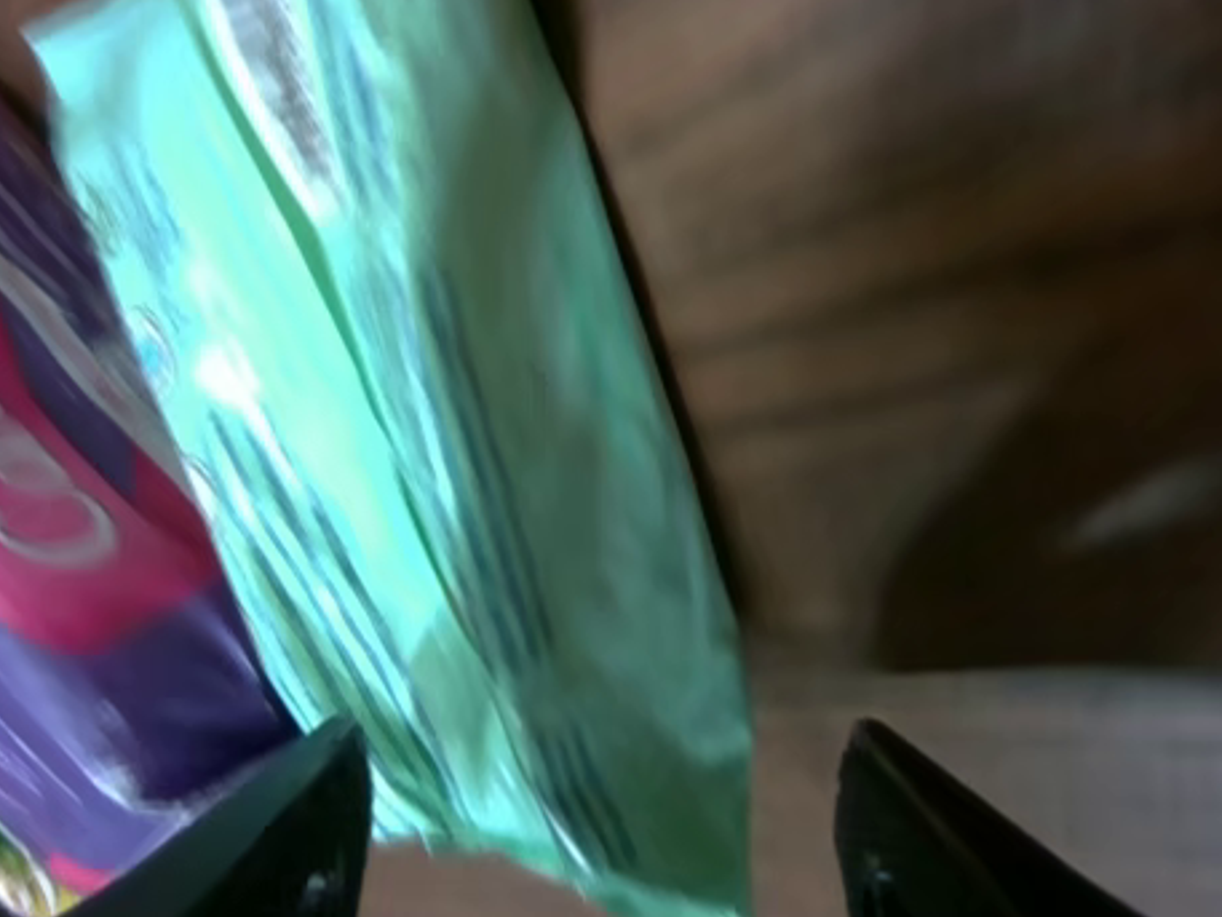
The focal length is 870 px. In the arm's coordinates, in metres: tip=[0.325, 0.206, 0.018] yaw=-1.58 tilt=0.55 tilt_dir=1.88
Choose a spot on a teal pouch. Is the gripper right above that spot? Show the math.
Teal pouch: pixel (319, 140)
Spot straight below the gripper: (597, 766)
Gap right in the image ≈ -0.032 m
Gap up in the image ≈ 0.062 m
Image right, in the arm's axes = (cos(yaw), sin(yaw)) = (cos(-1.58), sin(-1.58)) = (-0.009, -1.000)
Image up, in the arm's axes = (-sin(yaw), cos(yaw)) = (1.000, -0.009)
Move = gap right × image right + gap up × image up = -0.032 × (-0.009, -1.000) + 0.062 × (1.000, -0.009) = (0.062, 0.031) m
Goal = tip + move = (0.325, 0.206) + (0.062, 0.031) = (0.387, 0.237) m
Length of the move = √(0.062² + 0.031²) = 0.069 m
Lined up (within 0.02 m)? 0.069 ≥ 0.02, so no
